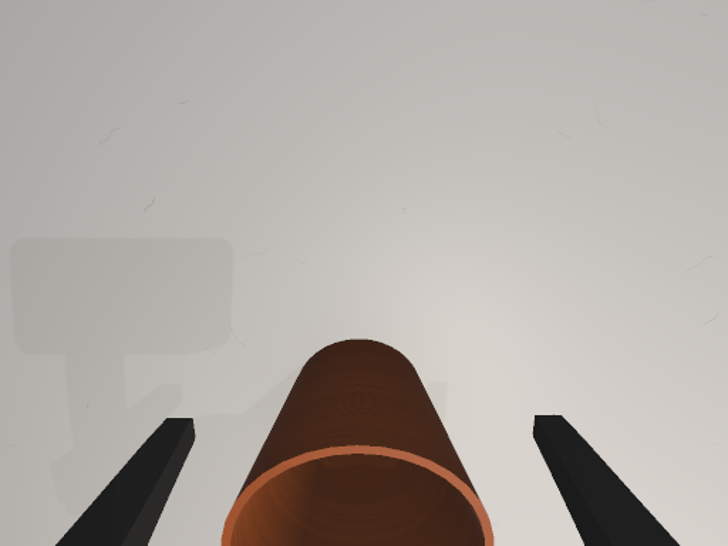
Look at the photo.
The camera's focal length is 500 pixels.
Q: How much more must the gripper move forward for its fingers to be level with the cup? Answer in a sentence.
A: Measured along the approach axis, the fingertips are short of the cup by 57 millimetres.
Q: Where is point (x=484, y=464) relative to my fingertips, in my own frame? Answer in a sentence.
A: The displacement from the fingertips to point (x=484, y=464) in the end-effector frame is 63 millimetres right, 89 millimetres down and 86 millimetres forward.
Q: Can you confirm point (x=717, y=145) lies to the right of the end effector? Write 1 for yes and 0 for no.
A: 1
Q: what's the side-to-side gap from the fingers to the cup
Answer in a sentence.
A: The TCP must translate sideways to align with the cup, by 3 millimetres left.
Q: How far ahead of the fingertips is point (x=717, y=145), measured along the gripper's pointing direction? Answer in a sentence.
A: Only counting the approach direction, point (x=717, y=145) is forward of the fingertip plane by 83 millimetres.
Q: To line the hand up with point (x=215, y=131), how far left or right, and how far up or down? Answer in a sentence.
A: Getting the TCP in line with point (x=215, y=131) takes 59 millimetres left and 79 millimetres up.
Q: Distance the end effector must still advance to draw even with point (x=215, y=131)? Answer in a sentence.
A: The remaining forward travel before the fingers are even with point (x=215, y=131) is 83 millimetres.
